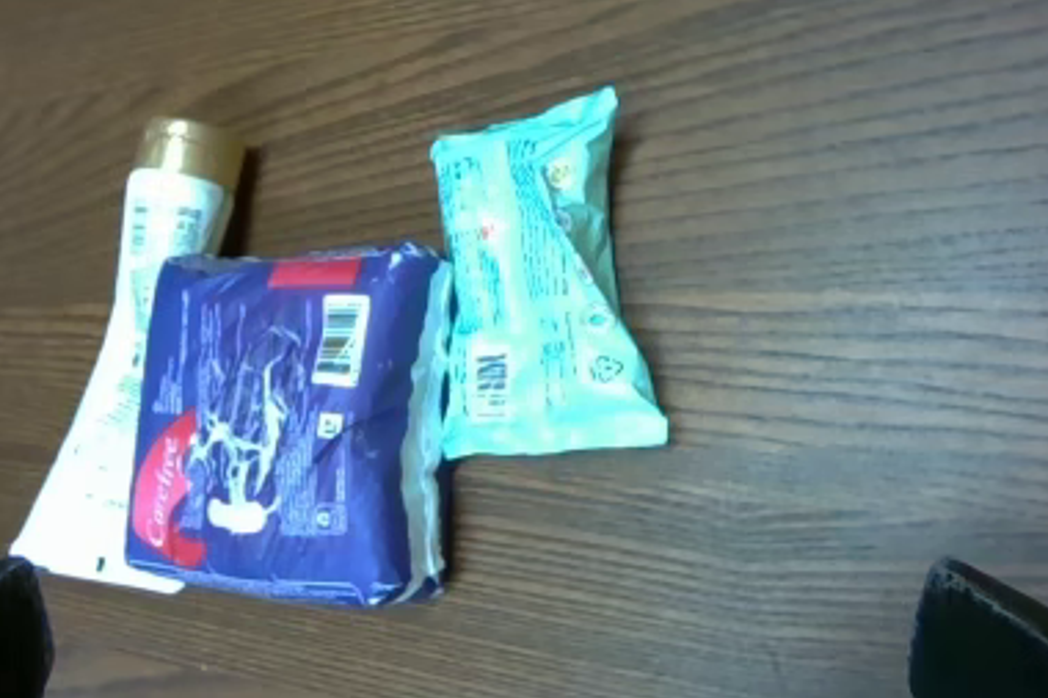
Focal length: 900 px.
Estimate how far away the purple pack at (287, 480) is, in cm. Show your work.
Real size ≈ 12.1 cm
Edges: (284, 598), (293, 261)
Size in pixels = √((293 − 284)² + (598 − 261)²) = 337 px
Depth = focal length × real size / size in pixels = 900 × 12.1 / 337 = 32.3 cm
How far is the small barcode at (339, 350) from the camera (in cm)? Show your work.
Real size ≈ 3.1 cm
Edges: (335, 384), (347, 296)
Size in pixels = √((347 − 335)² + (384 − 296)²) = 89 px
Depth = focal length × real size / size in pixels = 900 × 3.1 / 89 = 31.3 cm
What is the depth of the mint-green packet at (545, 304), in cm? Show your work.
Real size ≈ 12.1 cm
Edges: (532, 119), (556, 449)
Size in pixels = √((556 − 532)² + (449 − 119)²) = 331 px
Depth = focal length × real size / size in pixels = 900 × 12.1 / 331 = 32.9 cm
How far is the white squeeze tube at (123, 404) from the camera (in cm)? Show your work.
Real size ≈ 20.8 cm
Edges: (94, 581), (171, 121)
Size in pixels = √((171 − 94)² + (581 − 121)²) = 466 px
Depth = focal length × real size / size in pixels = 900 × 20.8 / 466 = 40.2 cm
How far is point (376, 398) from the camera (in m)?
0.316
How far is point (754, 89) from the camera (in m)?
0.331
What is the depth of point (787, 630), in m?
0.291
